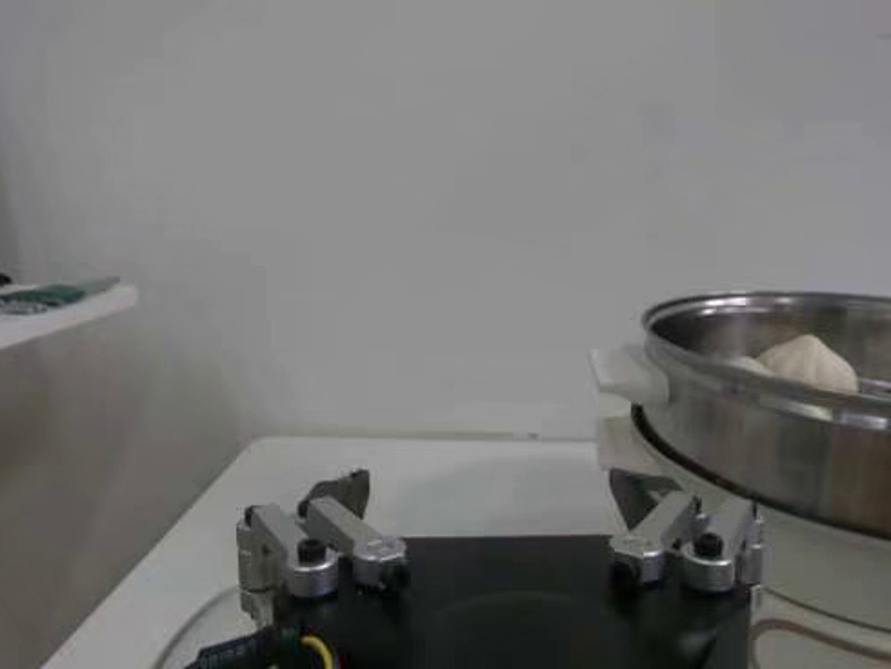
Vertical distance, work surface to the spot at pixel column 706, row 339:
19.1 centimeters
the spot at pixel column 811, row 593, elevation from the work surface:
10.6 centimeters
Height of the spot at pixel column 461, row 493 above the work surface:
0.0 centimeters
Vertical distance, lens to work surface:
32.8 centimeters
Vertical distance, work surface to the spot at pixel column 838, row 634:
8.8 centimeters
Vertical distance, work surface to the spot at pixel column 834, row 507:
16.4 centimeters
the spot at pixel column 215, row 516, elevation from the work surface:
0.0 centimeters
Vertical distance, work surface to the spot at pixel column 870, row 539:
15.3 centimeters
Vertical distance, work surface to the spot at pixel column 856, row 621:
9.7 centimeters
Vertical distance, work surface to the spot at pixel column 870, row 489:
17.8 centimeters
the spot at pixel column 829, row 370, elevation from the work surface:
18.1 centimeters
